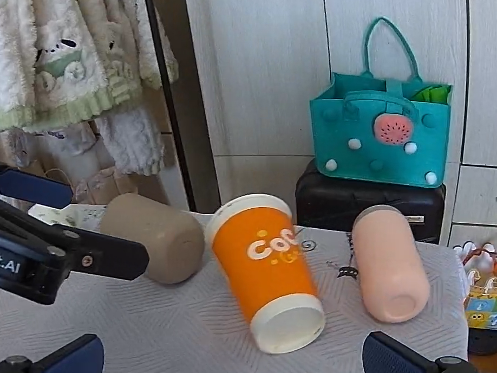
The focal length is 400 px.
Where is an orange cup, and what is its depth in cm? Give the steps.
Position in the image: (270, 269)
Endpoints: (231, 291), (304, 256)
Apparent span = sqrt((304 - 231)^2 + (291 - 256)^2) = 81 px
Real span: about 6.9 cm
Distance = focal length * real span / apparent span = 400 * 6.9 / 81 = 34.1 cm
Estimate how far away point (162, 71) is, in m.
0.811
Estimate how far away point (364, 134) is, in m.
0.789
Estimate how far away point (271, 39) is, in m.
0.909
